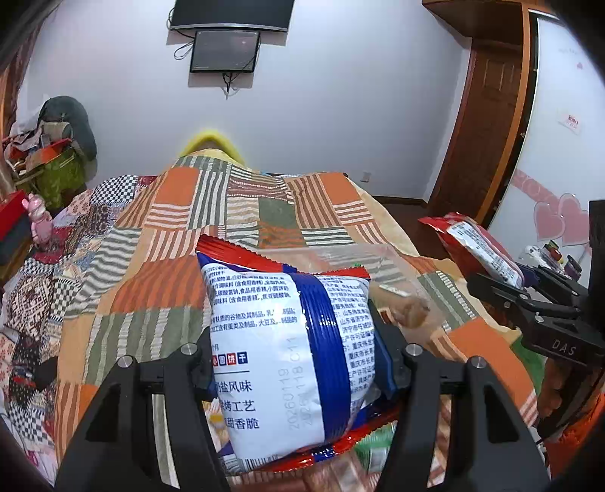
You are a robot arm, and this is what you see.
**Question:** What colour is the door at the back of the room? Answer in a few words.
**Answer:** Dark brown

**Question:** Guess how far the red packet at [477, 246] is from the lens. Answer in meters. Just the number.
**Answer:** 0.135

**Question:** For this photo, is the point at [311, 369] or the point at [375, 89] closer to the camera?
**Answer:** point at [311, 369]

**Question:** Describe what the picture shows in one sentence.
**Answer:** A black gripper holds a white, blue and red snack packet with Chinese text above a bed with a patchwork cover, while another gripper at the right holds a red and white packet.

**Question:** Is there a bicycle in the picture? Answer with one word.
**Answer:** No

